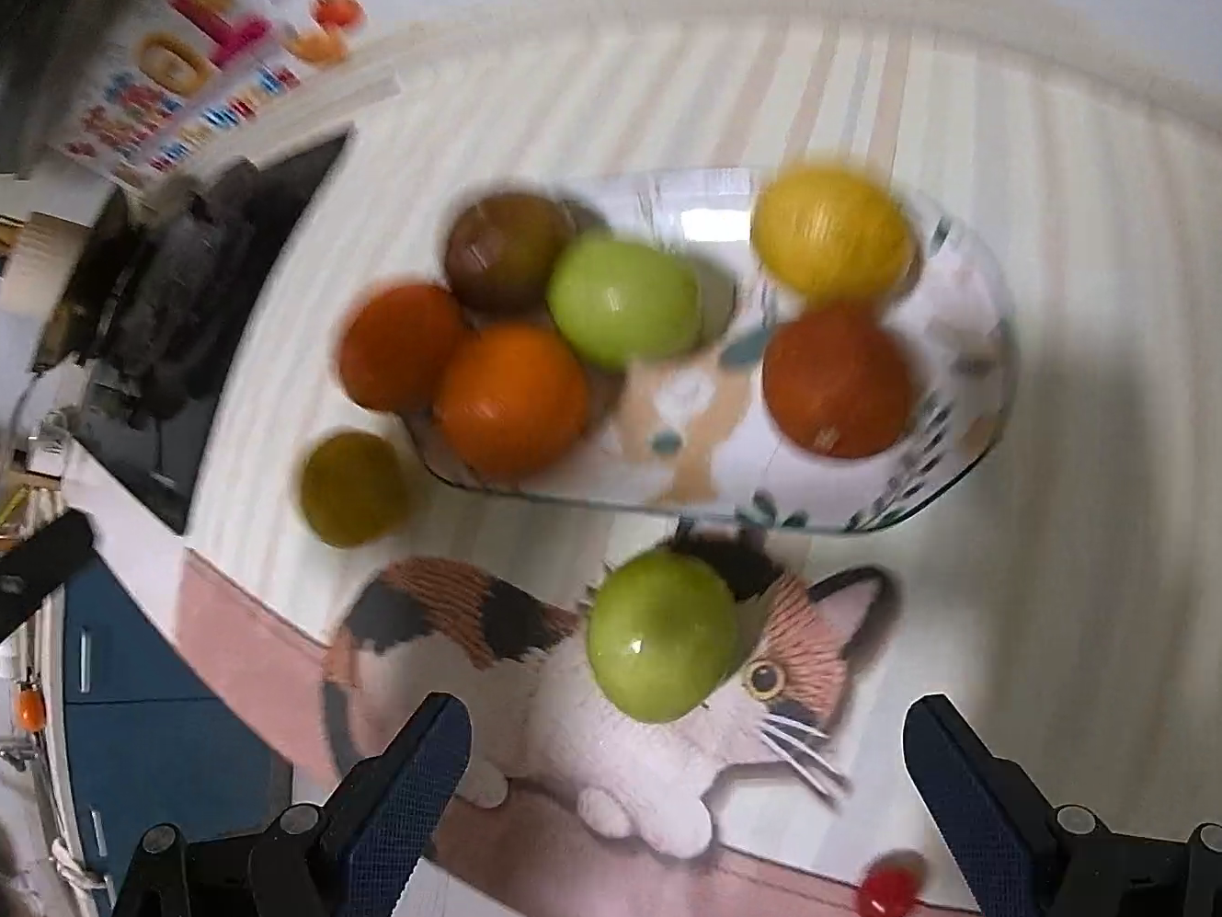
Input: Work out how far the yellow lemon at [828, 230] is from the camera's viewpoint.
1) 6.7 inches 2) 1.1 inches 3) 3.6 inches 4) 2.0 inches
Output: 1)
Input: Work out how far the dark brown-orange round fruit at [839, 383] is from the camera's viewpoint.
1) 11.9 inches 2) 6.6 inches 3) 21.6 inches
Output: 2)
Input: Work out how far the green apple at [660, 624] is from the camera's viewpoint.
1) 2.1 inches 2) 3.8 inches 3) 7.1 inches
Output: 3)
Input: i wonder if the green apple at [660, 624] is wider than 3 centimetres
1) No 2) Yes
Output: 2)
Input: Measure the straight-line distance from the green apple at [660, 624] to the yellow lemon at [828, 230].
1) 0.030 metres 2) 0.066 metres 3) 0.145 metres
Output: 3)
